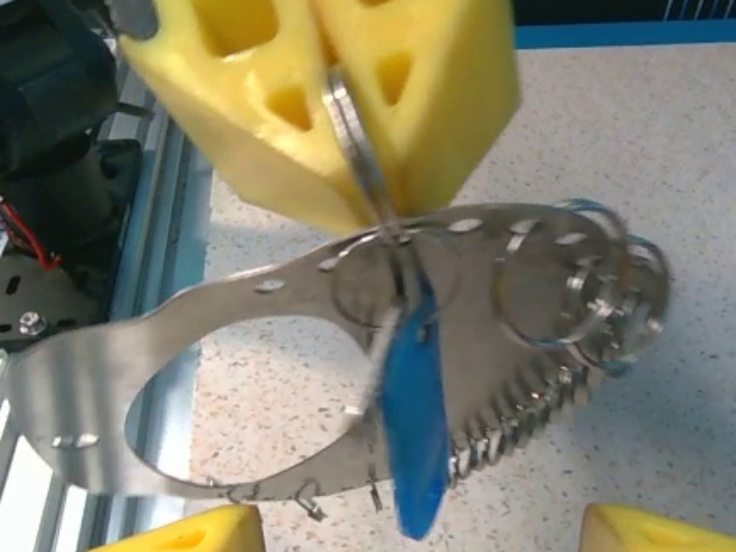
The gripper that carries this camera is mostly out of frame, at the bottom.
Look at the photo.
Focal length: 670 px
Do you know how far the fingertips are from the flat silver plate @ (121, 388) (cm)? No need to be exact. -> roughly 5 cm
